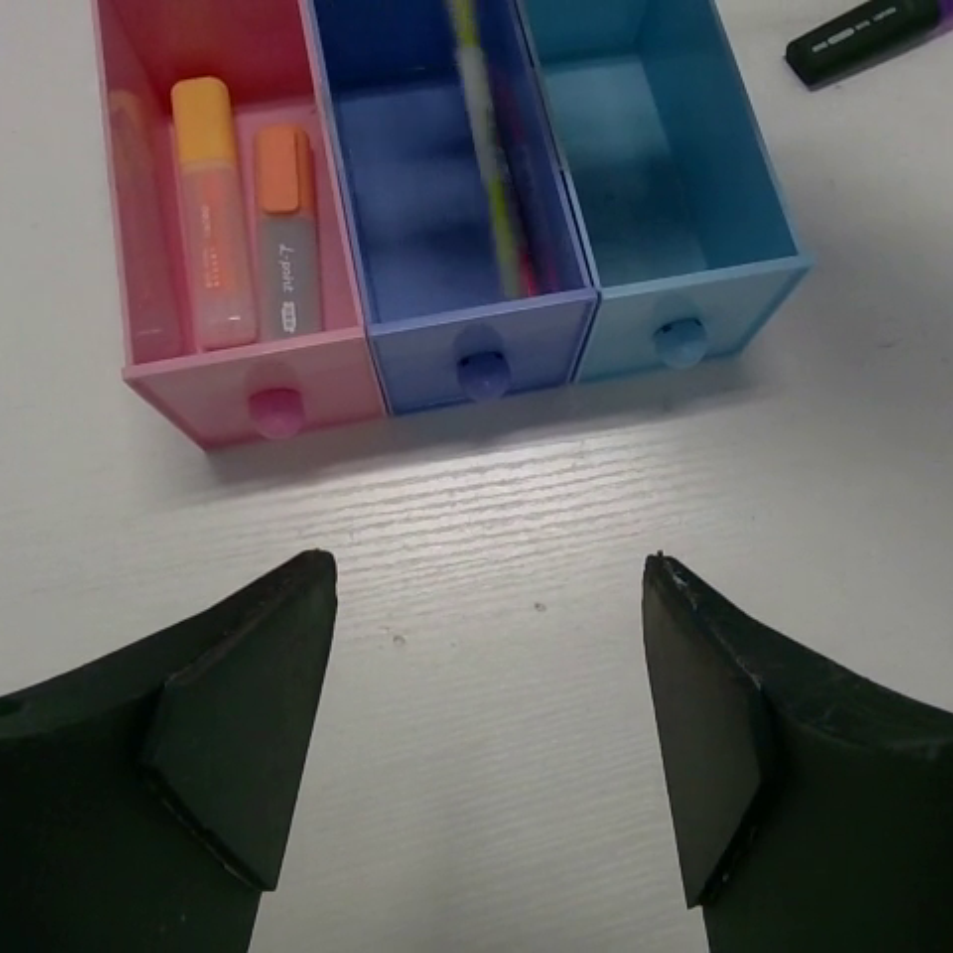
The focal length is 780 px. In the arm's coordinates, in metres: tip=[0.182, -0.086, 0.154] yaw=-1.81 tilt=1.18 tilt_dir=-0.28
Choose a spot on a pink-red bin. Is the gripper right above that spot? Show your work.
Pink-red bin: at (147, 368)
Going straight down, the gripper lands at: (465, 644)
Error right in the picture: about -0.099 m
Error up in the picture: about 0.074 m
Picture right, in the arm's axes = (cos(yaw), sin(yaw)) = (cos(-1.81), sin(-1.81)) = (-0.237, -0.972)
Picture up, in the arm's axes = (-sin(yaw), cos(yaw)) = (0.972, -0.237)
Move = error right * picture right + error up * picture up = -0.099 * (-0.237, -0.972) + 0.074 * (0.972, -0.237) = (0.095, 0.079) m
New position = tip + move = (0.182, -0.086) + (0.095, 0.079) = (0.277, -0.007) m
Distance to move = sqrt(0.095^2 + 0.079^2) = 0.124 m
Lined up (within 0.02 m)? 0.124 >= 0.02, so no
